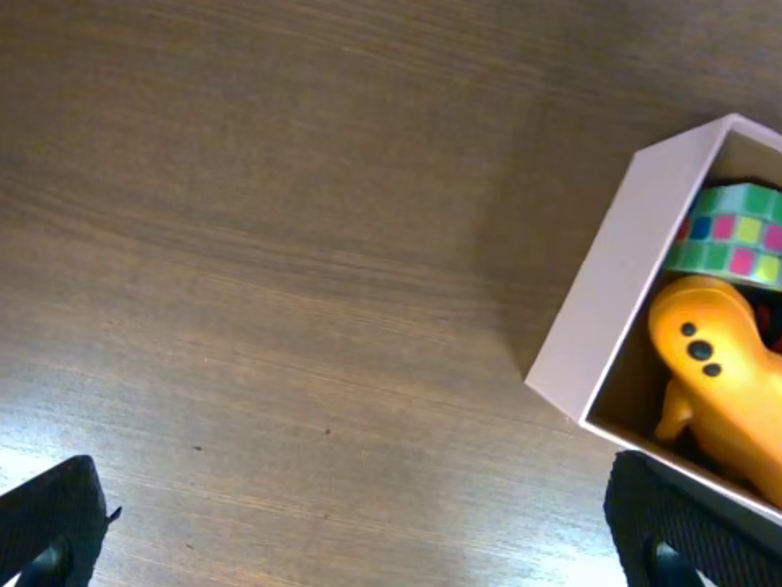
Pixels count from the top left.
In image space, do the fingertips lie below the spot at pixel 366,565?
No
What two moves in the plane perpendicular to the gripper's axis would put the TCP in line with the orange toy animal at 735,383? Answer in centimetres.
Right by 22.8cm, then down by 11.8cm
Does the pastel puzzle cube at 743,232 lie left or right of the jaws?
Right
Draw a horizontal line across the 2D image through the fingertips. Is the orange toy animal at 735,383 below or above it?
Above
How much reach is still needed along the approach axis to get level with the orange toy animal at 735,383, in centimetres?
~19.5cm
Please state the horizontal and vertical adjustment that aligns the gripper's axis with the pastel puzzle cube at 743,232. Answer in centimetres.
Right by 23.6cm, then down by 3.6cm
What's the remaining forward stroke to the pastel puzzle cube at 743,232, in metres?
~0.240m
